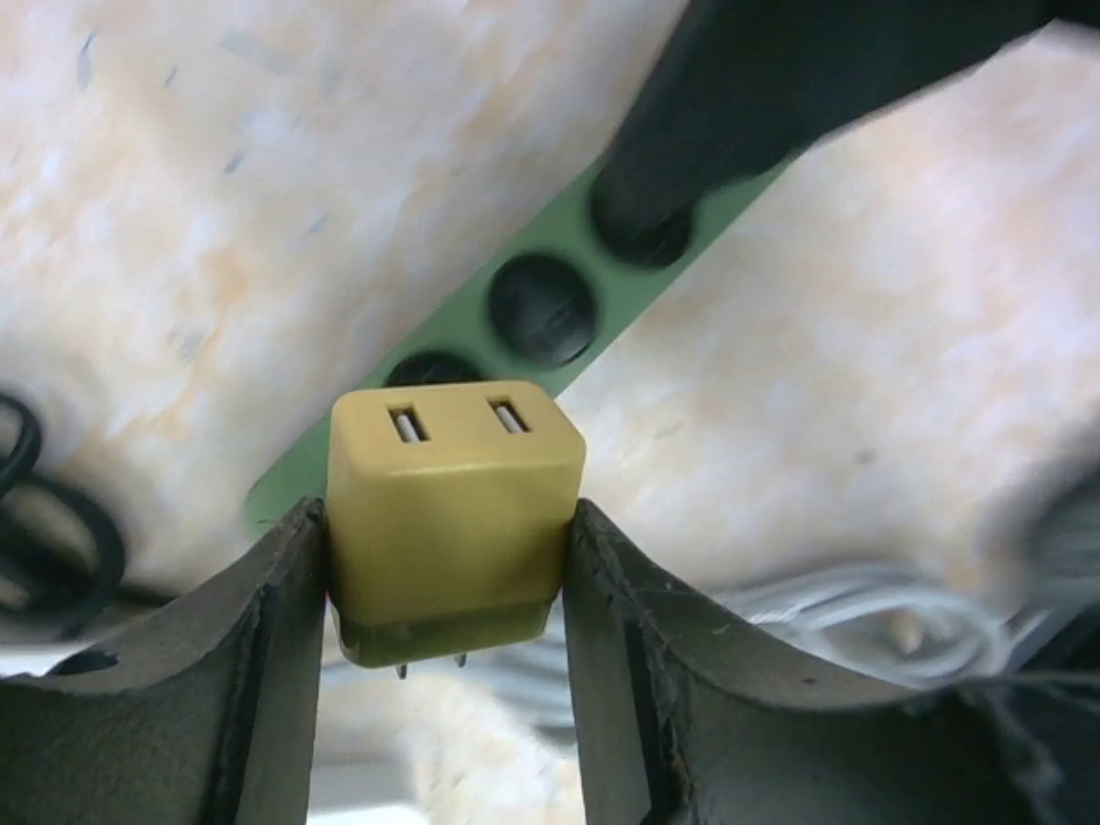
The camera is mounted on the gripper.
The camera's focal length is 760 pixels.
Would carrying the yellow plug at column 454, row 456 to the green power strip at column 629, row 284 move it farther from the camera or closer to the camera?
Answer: farther
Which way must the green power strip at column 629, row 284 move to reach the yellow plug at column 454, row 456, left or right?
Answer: left
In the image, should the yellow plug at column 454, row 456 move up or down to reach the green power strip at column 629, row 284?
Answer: up
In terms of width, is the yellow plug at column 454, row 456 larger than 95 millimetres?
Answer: no
